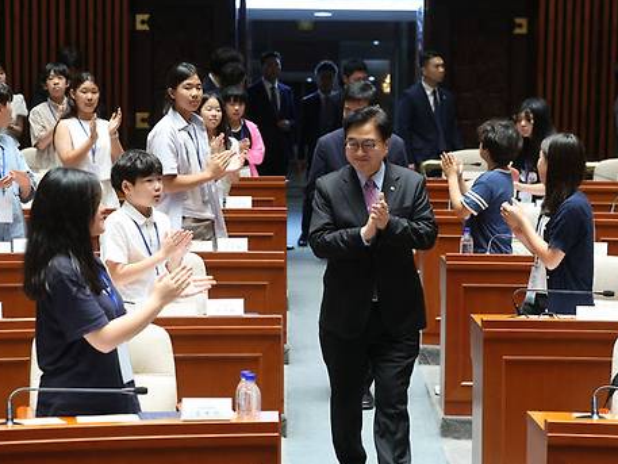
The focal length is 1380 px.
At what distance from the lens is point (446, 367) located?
6542 mm

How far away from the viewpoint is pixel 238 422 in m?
3.62

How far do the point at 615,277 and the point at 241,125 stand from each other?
12.7ft

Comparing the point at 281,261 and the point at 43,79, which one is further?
the point at 43,79

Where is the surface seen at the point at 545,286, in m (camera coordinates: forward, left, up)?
(5.47, -0.95, -0.22)

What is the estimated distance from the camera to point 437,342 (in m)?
7.93

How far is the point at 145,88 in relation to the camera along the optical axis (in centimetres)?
1291

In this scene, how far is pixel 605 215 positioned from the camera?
27.0 feet

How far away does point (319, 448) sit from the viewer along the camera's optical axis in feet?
20.4

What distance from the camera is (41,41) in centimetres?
1276

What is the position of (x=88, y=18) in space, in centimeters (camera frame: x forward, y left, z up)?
(1275, 202, 196)

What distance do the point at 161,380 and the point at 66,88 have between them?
18.6 ft

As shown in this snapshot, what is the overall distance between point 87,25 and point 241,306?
776 cm

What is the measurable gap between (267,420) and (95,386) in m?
0.56

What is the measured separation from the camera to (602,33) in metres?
12.8

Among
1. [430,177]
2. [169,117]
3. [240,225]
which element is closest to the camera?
[169,117]

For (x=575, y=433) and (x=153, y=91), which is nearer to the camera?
(x=575, y=433)

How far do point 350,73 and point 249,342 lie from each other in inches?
203

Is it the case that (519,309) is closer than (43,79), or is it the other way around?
(519,309)

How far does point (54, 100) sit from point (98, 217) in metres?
6.02

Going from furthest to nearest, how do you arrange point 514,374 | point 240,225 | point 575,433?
point 240,225, point 514,374, point 575,433

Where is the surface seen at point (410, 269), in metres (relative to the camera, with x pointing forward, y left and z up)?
(5.14, -0.38, -0.14)

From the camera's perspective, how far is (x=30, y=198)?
24.1 ft
